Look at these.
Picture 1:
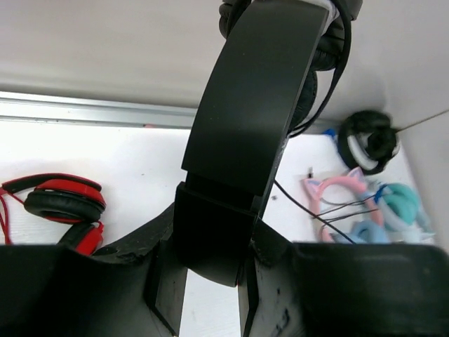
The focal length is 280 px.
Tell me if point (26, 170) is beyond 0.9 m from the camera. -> Nope.
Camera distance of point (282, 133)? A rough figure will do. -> 0.07 m.
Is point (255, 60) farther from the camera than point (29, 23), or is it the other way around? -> Point (29, 23).
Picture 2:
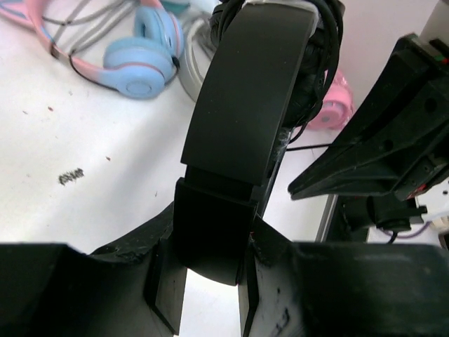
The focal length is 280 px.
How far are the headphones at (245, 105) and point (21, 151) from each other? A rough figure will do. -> 0.33 m.
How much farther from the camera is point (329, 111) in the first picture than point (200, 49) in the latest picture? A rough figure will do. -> 0.17 m.
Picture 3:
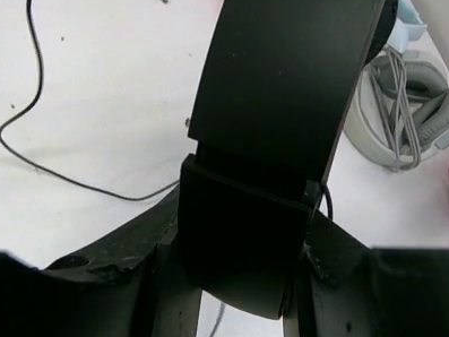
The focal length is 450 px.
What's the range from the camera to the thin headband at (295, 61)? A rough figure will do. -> 0.07 m.
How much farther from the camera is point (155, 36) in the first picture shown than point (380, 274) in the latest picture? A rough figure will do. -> 0.32 m.
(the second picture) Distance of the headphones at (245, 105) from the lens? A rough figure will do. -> 0.07 m.
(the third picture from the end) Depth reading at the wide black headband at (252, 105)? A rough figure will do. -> 0.08 m.
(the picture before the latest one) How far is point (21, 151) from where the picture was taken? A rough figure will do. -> 0.31 m.
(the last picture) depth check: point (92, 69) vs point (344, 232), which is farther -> Point (92, 69).
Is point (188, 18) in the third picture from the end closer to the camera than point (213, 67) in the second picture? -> Nope.
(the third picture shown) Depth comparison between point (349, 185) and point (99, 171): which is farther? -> Point (349, 185).
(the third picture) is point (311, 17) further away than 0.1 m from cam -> Nope.
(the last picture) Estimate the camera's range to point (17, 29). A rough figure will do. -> 0.45 m.
